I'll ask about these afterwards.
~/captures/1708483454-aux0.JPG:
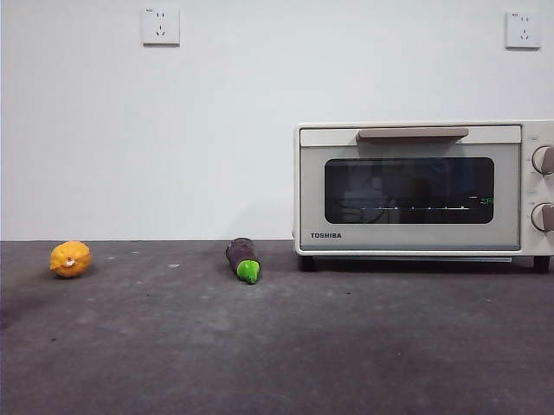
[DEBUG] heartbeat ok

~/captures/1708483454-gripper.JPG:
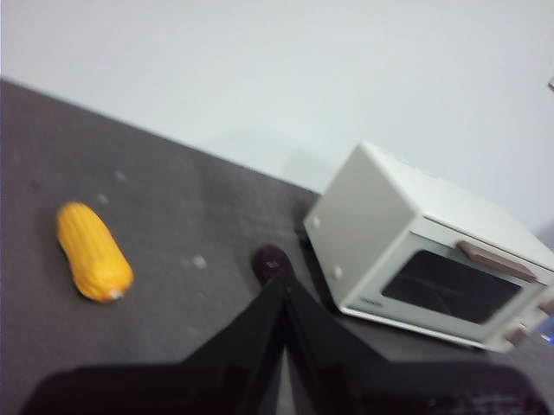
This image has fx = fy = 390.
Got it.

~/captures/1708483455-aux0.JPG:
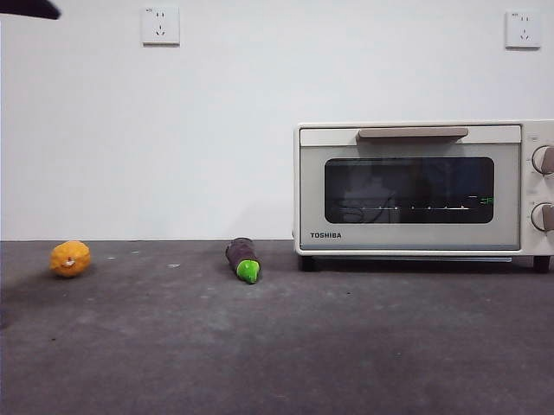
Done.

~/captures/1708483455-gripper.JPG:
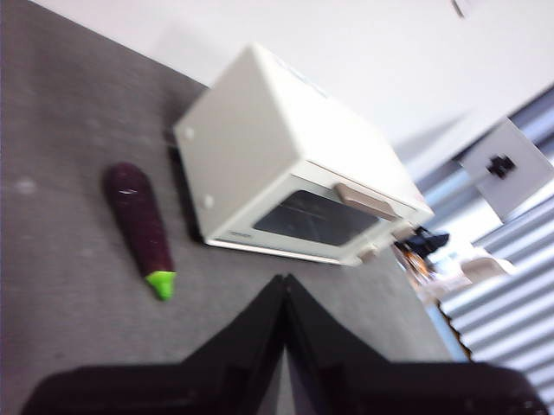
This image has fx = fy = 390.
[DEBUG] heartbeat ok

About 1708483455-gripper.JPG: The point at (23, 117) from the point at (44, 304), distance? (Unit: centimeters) I get 22.2 cm.
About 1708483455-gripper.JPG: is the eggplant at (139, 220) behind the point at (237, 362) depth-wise Yes.
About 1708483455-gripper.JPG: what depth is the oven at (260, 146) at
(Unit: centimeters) The depth is 44.5 cm.
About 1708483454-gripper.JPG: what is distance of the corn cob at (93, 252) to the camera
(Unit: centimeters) Around 37.4 cm.
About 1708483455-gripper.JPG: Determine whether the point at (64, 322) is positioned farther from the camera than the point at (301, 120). No.
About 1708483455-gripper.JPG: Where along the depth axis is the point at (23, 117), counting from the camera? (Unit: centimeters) Somewhere near 42.9 cm.
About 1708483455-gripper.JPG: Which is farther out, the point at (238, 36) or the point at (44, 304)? The point at (238, 36) is more distant.
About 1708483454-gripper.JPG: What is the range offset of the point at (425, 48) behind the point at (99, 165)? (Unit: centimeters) Depth difference is 21.4 cm.
